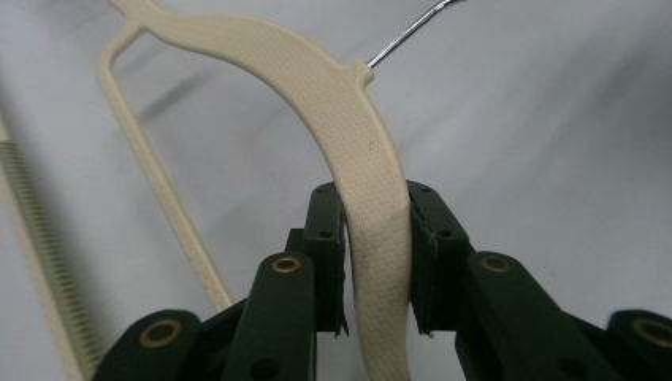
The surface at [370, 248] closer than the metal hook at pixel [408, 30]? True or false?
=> True.
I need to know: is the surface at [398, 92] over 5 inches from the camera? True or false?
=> True.
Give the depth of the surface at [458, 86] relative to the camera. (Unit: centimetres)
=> Approximately 17.0 centimetres.
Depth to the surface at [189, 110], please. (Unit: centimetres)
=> Approximately 15.8 centimetres.
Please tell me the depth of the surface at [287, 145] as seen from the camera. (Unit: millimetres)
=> Approximately 153 millimetres.
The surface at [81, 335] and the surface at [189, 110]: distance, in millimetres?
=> Approximately 99 millimetres.
